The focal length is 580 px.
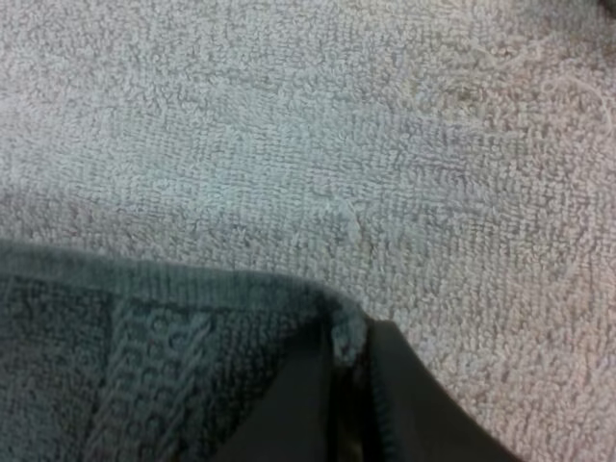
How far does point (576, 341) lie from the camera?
14.9cm

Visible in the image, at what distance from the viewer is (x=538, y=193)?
15.5 cm

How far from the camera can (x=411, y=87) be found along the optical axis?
160 mm

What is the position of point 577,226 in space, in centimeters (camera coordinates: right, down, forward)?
(6.8, -0.3, 15.3)

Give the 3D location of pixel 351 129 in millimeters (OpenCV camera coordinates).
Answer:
(10, -30, 160)

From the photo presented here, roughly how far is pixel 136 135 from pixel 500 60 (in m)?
0.103

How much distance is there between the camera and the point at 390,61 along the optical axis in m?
0.162

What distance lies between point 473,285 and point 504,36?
2.71 inches

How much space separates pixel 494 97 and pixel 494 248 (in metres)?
0.041

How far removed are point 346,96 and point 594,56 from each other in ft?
0.219

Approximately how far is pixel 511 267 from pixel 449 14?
71mm

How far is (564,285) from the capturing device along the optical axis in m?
0.151

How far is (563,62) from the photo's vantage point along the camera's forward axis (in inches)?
6.25

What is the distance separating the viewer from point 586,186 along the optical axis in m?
0.154

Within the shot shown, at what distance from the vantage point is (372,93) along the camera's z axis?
161 millimetres

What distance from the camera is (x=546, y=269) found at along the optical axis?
0.498ft

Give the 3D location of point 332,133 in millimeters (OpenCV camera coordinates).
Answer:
(5, -29, 160)

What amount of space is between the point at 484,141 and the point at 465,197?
1.6 centimetres
